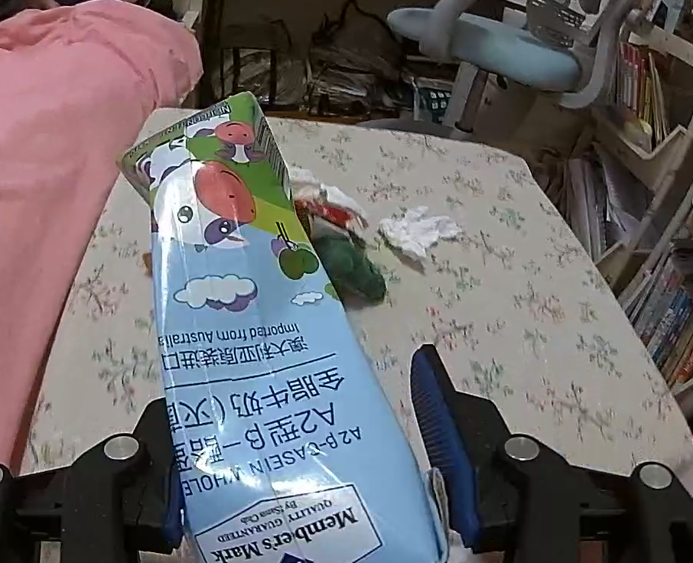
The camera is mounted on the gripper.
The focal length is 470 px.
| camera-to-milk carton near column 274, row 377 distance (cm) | 9.3 |
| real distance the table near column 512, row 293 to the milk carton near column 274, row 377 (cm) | 35.9 |
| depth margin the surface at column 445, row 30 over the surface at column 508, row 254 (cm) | 28.5 |
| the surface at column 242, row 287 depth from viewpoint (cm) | 10.4 |
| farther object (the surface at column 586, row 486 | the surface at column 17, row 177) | surface at column 17, row 177 |
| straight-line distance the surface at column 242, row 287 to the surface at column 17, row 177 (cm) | 31.9 |
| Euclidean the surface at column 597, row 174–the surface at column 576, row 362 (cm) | 87.4 |
